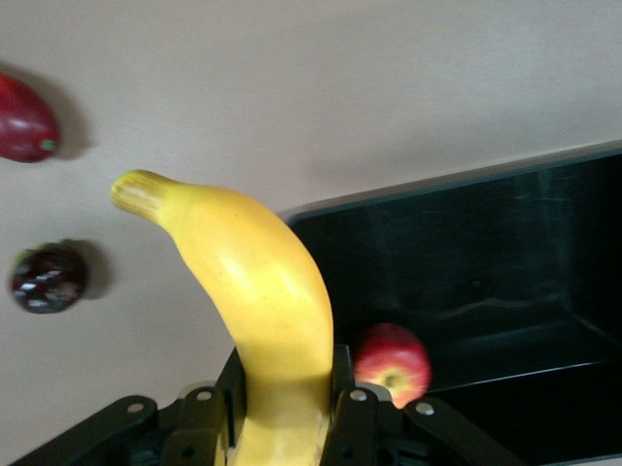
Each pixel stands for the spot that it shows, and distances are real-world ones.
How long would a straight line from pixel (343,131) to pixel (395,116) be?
around 0.047 m
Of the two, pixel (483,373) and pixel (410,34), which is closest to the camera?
pixel (410,34)
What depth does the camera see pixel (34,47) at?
around 0.324 m
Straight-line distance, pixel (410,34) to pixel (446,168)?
around 0.119 m
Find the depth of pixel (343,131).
around 0.338 m
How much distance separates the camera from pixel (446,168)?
around 0.344 m
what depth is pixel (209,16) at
around 0.317 m
